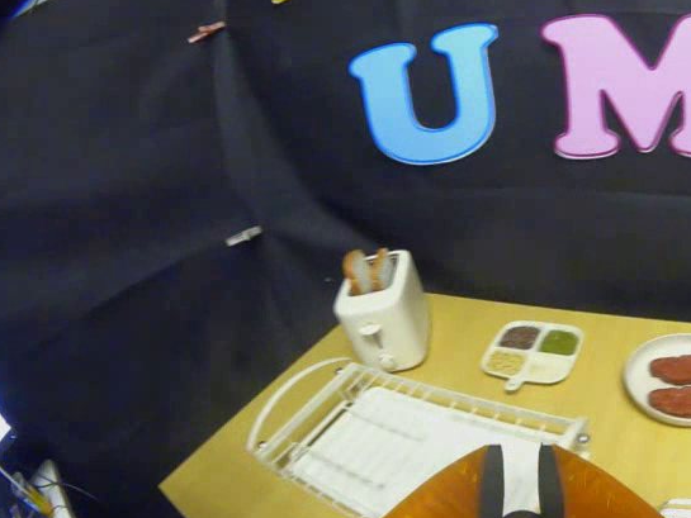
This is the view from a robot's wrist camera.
Q: Which of these two is further from the camera: point (393, 500), point (298, 469)? Reply in plain English.
A: Point (298, 469) is further away.
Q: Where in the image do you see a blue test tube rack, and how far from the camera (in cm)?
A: This image doesn't seem to have a blue test tube rack in it.
Q: Distance of the white plate at (648, 352) from the lens? Reply in plain English.
A: Estimated at 48.1 centimeters.
